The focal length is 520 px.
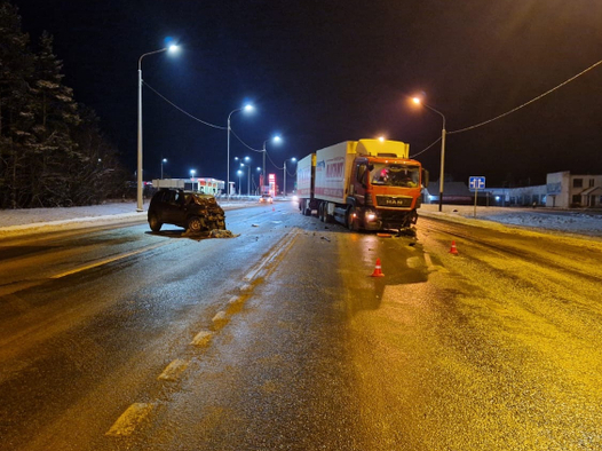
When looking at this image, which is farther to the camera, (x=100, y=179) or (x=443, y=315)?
(x=100, y=179)

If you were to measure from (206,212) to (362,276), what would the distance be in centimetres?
1000

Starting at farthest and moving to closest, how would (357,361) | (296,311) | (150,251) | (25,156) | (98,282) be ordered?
(25,156)
(150,251)
(98,282)
(296,311)
(357,361)

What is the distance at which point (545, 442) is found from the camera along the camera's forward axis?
356cm

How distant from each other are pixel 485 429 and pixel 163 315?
14.8 feet

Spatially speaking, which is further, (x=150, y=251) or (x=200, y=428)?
(x=150, y=251)

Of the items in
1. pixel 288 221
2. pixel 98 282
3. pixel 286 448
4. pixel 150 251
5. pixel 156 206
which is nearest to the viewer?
pixel 286 448

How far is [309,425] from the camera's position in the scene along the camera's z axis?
3.69m

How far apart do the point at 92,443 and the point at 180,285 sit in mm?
5803

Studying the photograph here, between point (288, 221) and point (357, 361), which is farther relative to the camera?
point (288, 221)

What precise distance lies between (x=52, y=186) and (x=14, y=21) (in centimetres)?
1185

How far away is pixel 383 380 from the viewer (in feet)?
15.2

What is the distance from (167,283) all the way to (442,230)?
1948 centimetres

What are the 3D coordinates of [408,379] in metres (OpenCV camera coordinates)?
(0.97, 1.40, 4.69)

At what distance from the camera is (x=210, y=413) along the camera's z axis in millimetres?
3829

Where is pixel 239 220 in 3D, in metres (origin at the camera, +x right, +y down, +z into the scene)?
(-3.58, -0.29, 30.09)

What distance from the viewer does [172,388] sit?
4.29 m

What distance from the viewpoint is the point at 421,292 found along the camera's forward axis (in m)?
9.02

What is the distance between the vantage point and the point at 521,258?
47.9ft

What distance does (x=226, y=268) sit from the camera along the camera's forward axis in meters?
11.2

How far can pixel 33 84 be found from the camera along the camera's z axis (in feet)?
126

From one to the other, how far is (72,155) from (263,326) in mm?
38905

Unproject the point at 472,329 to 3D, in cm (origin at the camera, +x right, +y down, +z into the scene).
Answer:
(216, 131, 656)
